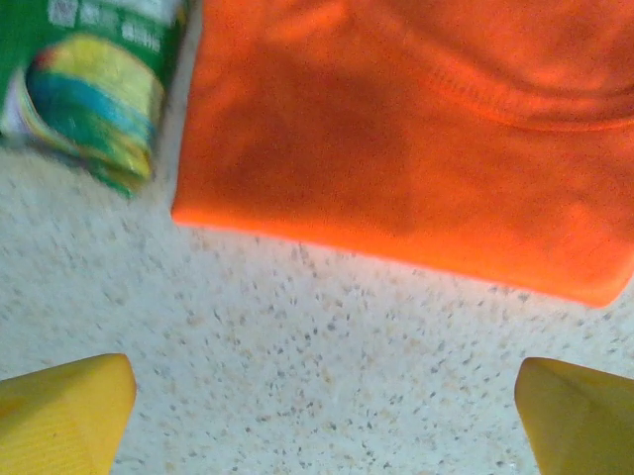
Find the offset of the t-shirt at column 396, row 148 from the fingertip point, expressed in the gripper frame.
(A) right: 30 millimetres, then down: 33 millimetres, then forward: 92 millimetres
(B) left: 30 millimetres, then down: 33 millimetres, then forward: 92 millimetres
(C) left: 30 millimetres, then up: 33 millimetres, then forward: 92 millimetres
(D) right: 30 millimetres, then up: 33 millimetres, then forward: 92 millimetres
D
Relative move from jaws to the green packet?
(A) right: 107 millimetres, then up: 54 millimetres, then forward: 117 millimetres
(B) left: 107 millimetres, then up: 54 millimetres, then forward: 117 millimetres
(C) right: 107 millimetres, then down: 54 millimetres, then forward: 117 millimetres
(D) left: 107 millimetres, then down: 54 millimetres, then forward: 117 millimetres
B
